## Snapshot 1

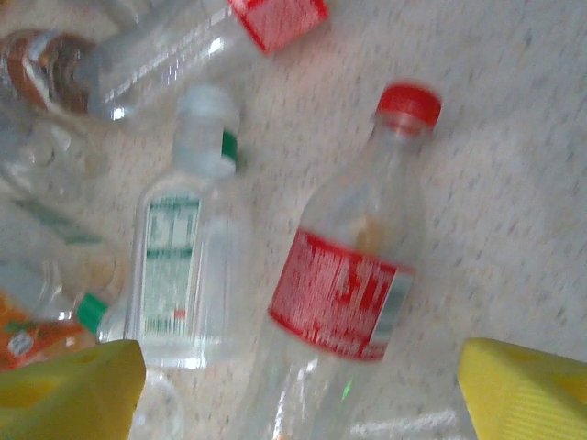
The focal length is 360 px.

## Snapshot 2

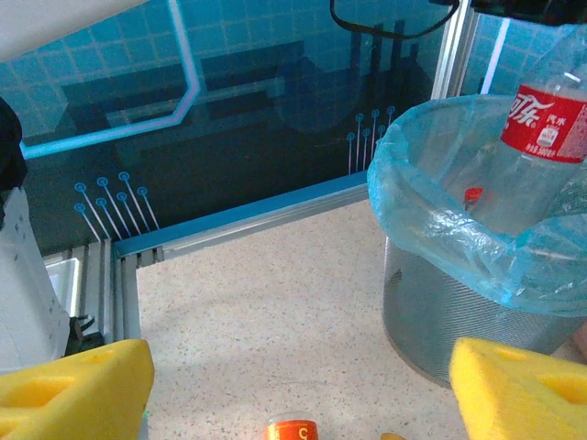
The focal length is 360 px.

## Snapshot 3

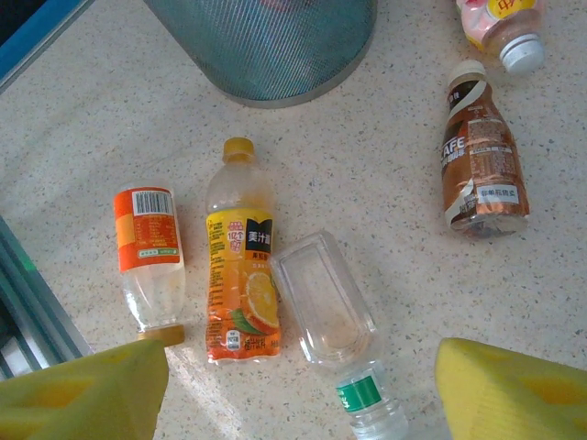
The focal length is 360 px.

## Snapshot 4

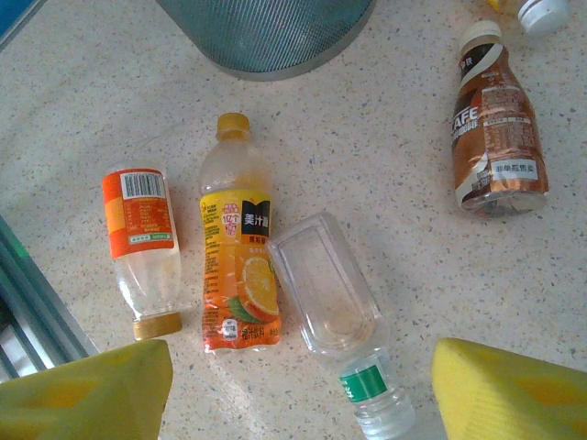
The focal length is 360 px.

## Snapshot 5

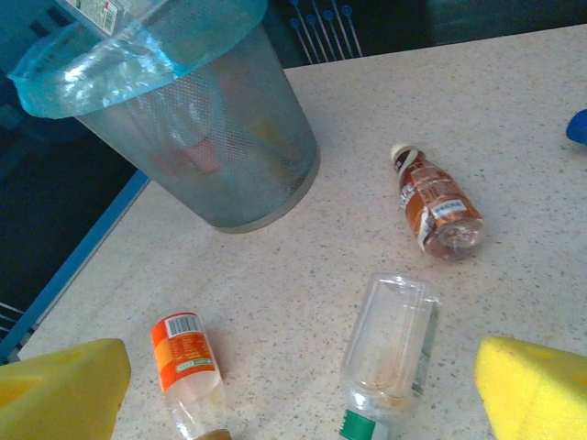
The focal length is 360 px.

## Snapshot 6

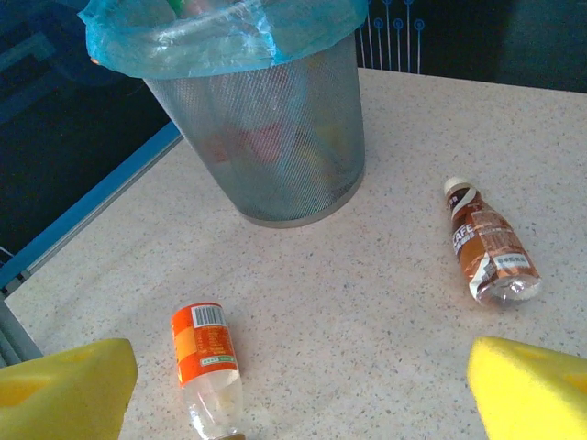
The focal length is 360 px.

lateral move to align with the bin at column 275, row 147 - Left by 0.9 inches
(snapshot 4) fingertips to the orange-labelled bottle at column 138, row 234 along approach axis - 7.9 inches
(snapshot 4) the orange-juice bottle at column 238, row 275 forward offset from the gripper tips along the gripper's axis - 6.2 inches
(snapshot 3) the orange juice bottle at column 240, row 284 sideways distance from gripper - Left by 1.8 inches
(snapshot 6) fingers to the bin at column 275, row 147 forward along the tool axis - 11.9 inches
